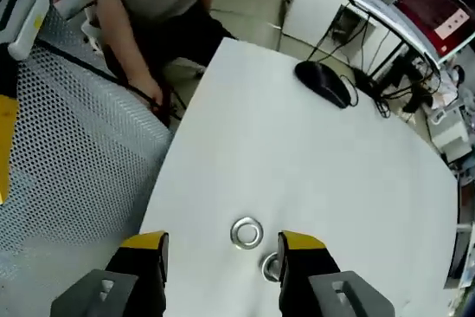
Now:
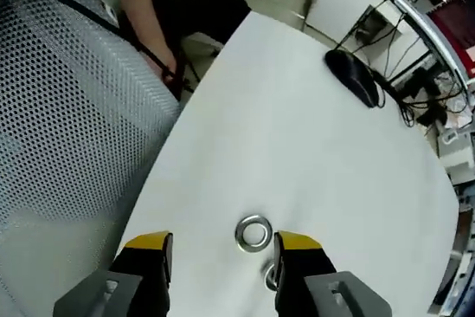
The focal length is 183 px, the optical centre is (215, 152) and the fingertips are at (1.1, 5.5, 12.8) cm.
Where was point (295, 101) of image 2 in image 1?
[271, 116]
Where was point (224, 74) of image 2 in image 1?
[208, 99]
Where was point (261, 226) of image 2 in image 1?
[253, 226]
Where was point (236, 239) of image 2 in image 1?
[232, 239]
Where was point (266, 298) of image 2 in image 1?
[267, 290]
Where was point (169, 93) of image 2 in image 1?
[159, 122]
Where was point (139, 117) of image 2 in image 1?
[136, 147]
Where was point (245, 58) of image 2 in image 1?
[224, 83]
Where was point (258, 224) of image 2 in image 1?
[250, 225]
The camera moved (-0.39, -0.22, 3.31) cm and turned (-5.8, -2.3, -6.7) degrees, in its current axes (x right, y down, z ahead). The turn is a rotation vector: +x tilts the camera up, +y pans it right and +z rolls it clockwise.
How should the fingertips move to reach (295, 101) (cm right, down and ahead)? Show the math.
Match in image 1: (271, 116)
Lens distortion: too large to triangulate
Estimated depth ≈ 19.7 cm
Right of the camera ≈ 9.5 cm
Down from the camera ≈ -6.0 cm
From the fingertips = (right, down, depth) - fingertips = (9.5, -6.0, 19.7) - (1.1, 5.5, 12.8) = (8.4, -11.5, 6.9) cm
Is that point where the fingertips would close? no
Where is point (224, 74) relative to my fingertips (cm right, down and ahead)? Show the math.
Match in image 1: (208, 99)
Lens distortion: small
Without the rotation = (208, 99) rotated by (5.8, 2.3, 6.7) degrees = (223, 78)
Parallax in y = 78 - 74 = 4 px, too small to triangulate
Estimated depth ≈ 20.0 cm
Right of the camera ≈ 1.0 cm
Down from the camera ≈ -9.1 cm
From the fingertips = (right, down, depth) - fingertips = (1.0, -9.1, 20.0) - (1.1, 5.5, 12.8) = (-0.1, -14.6, 7.2) cm
Is that point where the fingertips would close? no
